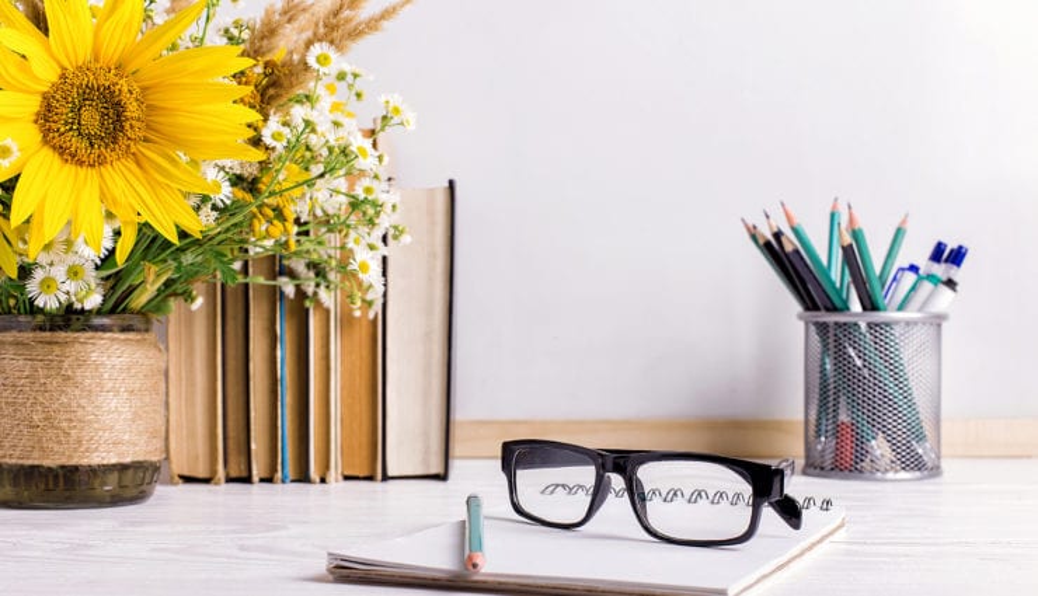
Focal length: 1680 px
The maximum extent of the book at (420,338) is roughly 175 millimeters.
The marker pen at (927,269) measures 12 millimeters across.
The real width of the green pencil at (815,261) is roughly 7 millimeters.
